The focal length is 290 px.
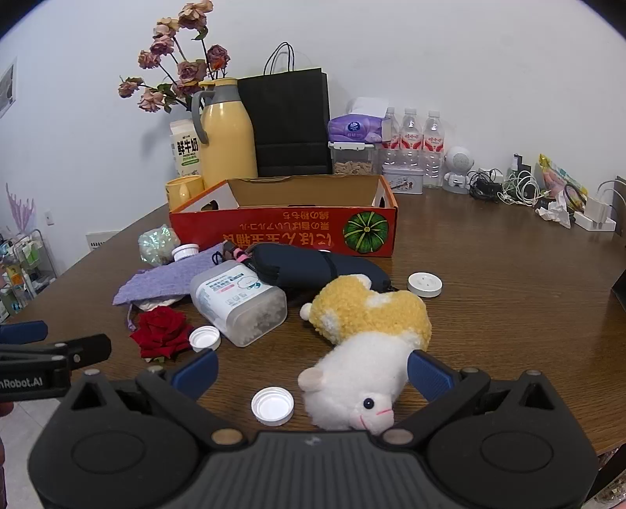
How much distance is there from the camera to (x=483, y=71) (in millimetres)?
558

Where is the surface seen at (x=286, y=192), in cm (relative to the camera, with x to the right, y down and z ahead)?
(-5.7, -18.5, 58.2)

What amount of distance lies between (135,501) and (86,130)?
144.6 centimetres

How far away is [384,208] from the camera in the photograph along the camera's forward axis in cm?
35.0

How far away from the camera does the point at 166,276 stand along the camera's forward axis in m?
0.322

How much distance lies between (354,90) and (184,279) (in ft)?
2.285

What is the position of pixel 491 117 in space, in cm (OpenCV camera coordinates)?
(51.4, -47.7, 62.6)

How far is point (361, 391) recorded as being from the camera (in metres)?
0.160

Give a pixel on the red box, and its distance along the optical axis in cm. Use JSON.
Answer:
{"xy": [290, 231], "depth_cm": 38.3}

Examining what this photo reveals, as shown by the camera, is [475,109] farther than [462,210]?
Yes

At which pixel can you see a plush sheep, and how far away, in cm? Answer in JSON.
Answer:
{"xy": [364, 352], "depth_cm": 17.9}

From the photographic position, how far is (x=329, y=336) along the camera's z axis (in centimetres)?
23.5

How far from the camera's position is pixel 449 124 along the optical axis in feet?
2.207

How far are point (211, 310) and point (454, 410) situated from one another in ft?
0.745

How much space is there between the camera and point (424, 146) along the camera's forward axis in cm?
68.6

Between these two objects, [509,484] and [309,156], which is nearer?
[509,484]

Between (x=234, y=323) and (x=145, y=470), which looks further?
(x=234, y=323)

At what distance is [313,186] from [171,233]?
0.987 ft

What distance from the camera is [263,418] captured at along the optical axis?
0.597ft
